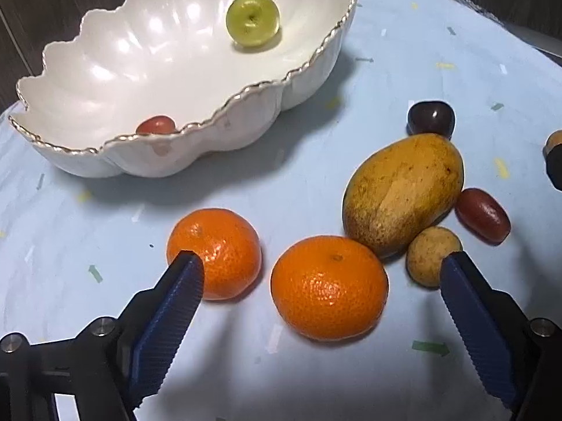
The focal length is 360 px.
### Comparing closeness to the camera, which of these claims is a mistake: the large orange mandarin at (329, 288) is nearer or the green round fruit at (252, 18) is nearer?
The green round fruit is nearer.

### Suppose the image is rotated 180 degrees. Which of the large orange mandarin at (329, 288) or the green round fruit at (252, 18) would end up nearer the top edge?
The large orange mandarin.

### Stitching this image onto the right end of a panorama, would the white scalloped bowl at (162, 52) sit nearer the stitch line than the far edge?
Yes.

